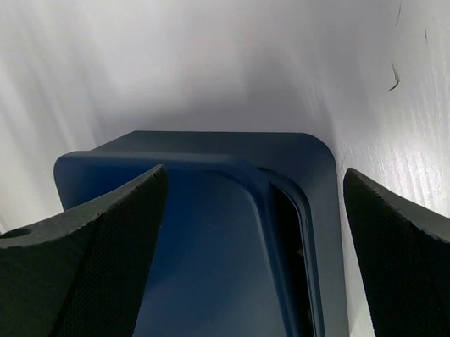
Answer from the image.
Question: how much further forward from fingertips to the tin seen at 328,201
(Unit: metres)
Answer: 0.010 metres

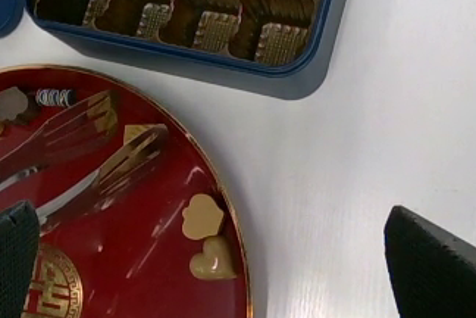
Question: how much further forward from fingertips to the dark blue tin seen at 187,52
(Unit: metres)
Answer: 0.165 metres

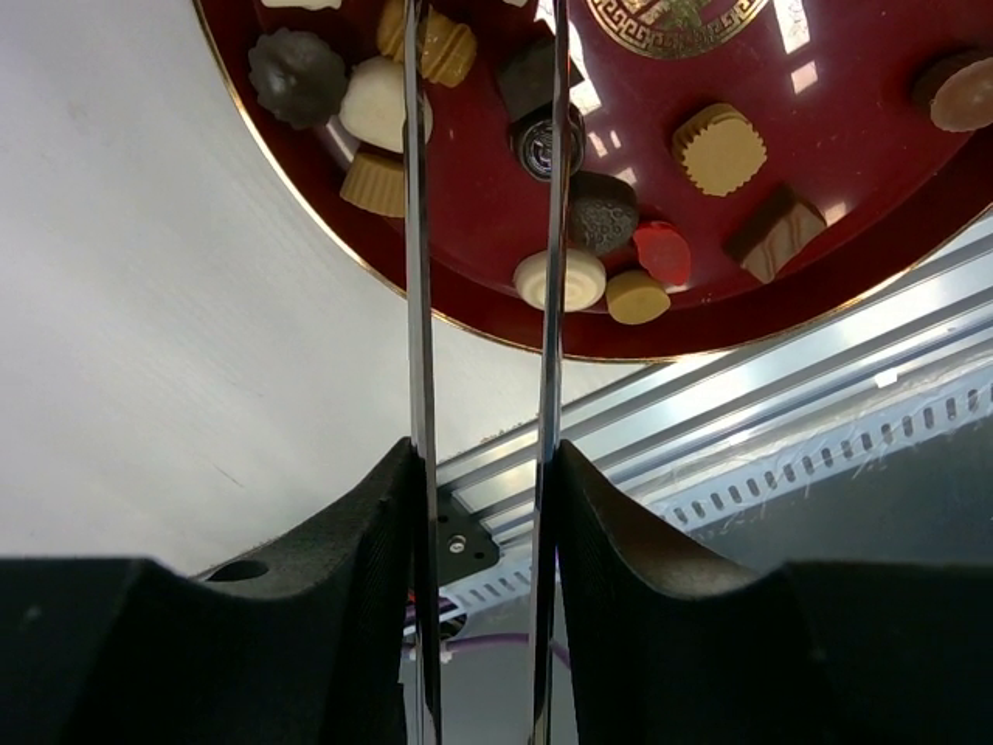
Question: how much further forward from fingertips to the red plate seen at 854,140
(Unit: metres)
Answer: 0.135 metres

